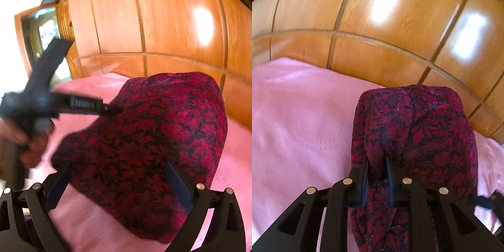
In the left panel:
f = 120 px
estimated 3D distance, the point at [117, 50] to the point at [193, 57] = 0.44 m.
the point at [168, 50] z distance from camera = 0.43 m.
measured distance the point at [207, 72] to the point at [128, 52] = 0.42 m.
